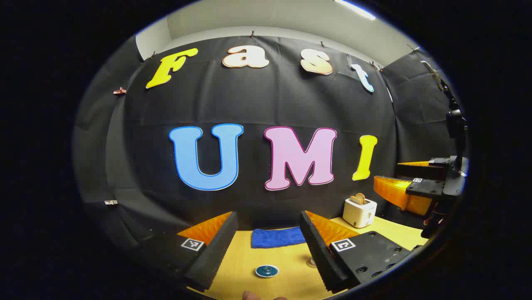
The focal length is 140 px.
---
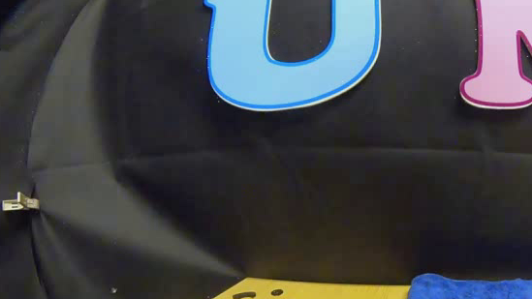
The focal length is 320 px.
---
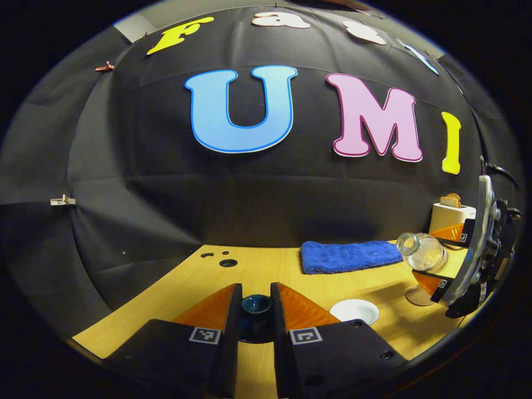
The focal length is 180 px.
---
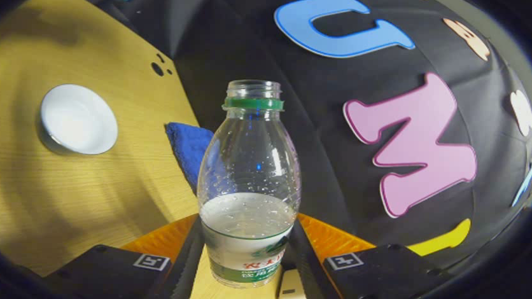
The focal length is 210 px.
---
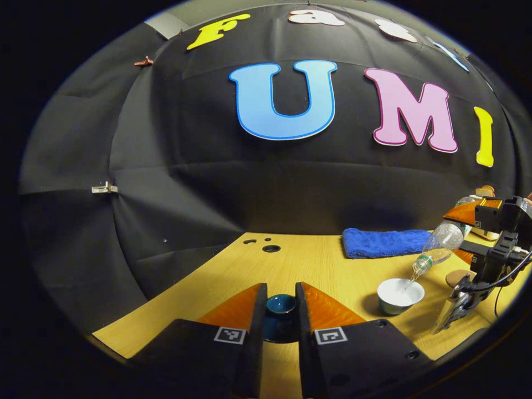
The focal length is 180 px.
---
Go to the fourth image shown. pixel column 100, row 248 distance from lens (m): 0.065
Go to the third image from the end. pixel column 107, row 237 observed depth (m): 0.421
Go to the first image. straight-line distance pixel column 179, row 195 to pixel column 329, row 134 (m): 0.774
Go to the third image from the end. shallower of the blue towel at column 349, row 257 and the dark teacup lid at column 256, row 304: dark teacup lid
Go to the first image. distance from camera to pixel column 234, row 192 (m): 0.529
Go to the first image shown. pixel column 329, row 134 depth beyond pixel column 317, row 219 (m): 0.433
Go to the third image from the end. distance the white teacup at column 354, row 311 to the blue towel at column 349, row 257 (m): 0.255
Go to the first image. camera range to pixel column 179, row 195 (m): 0.496
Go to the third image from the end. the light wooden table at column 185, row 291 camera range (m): 0.303
